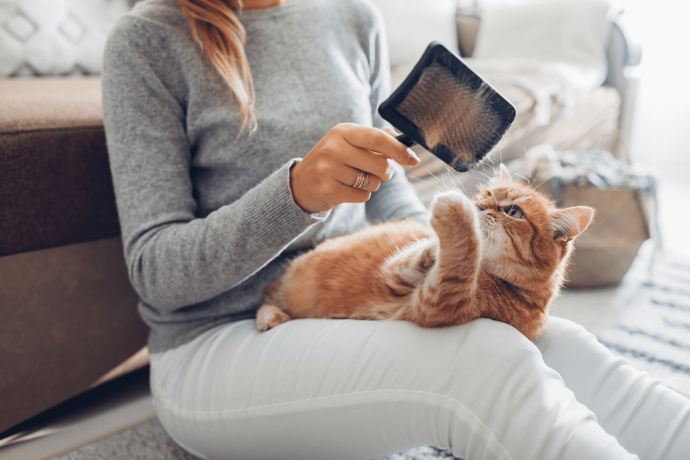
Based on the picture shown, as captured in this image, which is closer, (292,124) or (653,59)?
(292,124)

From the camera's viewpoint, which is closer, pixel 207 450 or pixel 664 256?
pixel 207 450

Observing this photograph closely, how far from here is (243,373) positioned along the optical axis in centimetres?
64

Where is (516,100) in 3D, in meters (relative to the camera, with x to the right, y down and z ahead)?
(0.76, -0.57, 1.73)

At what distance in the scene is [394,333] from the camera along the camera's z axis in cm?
59

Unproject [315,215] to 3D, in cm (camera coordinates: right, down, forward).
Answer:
(-4, -2, 58)

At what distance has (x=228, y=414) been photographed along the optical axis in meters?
0.63

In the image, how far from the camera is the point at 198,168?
0.79m

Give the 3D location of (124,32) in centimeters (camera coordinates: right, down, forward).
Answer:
(-39, -35, 69)

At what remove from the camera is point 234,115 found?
2.38 ft

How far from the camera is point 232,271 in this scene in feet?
2.05

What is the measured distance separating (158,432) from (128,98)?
0.71 meters

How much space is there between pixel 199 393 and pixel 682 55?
4.19 meters

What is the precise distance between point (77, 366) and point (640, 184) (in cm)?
195

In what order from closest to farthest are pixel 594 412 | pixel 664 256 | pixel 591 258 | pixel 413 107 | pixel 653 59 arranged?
pixel 413 107, pixel 594 412, pixel 591 258, pixel 664 256, pixel 653 59

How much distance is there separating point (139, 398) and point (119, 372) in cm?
9

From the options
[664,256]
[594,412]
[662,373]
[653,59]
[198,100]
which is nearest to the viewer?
[594,412]

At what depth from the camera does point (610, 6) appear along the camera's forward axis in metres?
2.35

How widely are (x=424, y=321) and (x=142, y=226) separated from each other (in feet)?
1.62

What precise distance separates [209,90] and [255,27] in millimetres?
186

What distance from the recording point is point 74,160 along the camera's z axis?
826 mm

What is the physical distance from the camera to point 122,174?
2.22 ft

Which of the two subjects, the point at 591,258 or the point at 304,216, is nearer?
the point at 304,216
